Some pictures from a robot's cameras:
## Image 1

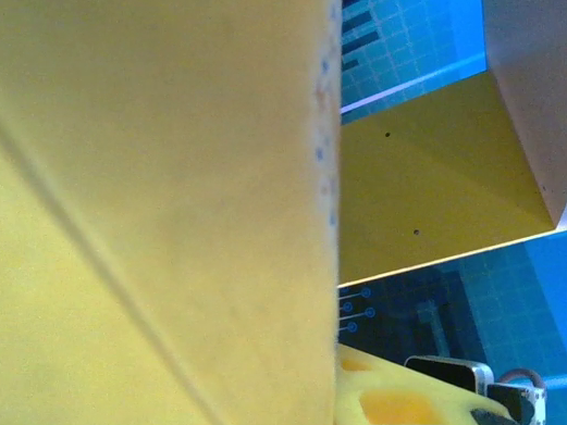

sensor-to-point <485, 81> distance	474mm
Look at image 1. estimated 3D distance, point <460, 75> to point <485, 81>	321mm
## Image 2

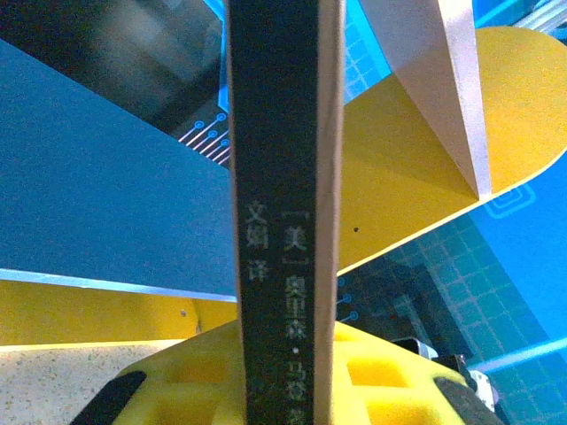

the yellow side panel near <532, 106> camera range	340mm
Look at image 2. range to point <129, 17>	452mm
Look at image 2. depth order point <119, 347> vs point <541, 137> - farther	point <119, 347>
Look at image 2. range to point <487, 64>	373mm
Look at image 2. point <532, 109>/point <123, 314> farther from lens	point <123, 314>
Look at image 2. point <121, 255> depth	267mm
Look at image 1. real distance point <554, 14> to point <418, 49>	481mm
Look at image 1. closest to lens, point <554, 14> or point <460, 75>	point <554, 14>
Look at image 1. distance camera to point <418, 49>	688mm
